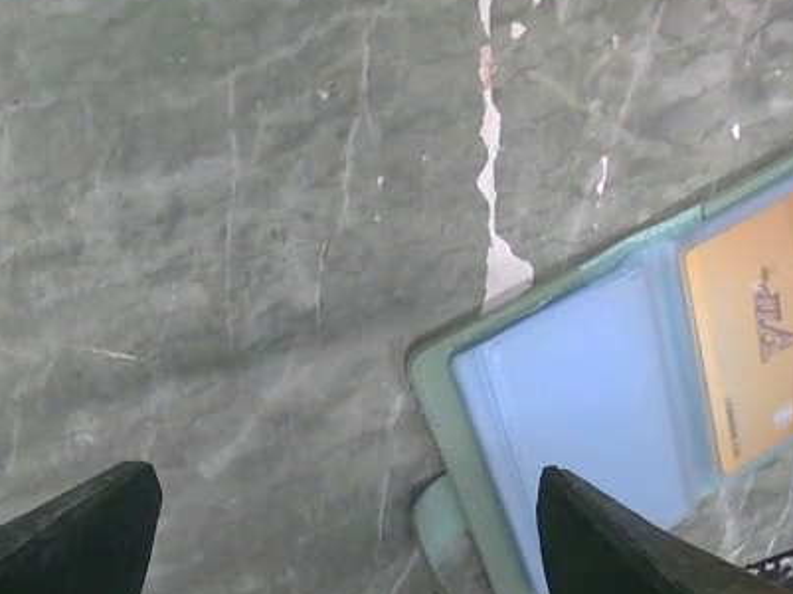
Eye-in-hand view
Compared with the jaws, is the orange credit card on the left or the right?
right
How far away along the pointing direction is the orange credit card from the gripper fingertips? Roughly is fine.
0.10m
